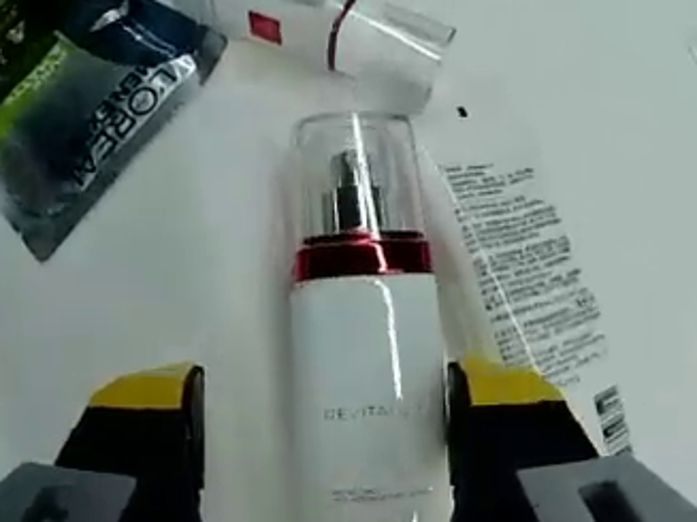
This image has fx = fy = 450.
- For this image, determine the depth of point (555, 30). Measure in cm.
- approx. 18.5 cm
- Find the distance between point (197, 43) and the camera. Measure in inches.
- approx. 6.5 in
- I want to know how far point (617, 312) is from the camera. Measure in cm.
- approx. 15.6 cm
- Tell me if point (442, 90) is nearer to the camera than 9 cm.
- no
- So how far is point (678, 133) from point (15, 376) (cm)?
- approx. 31.6 cm
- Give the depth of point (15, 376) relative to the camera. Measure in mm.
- approx. 137 mm
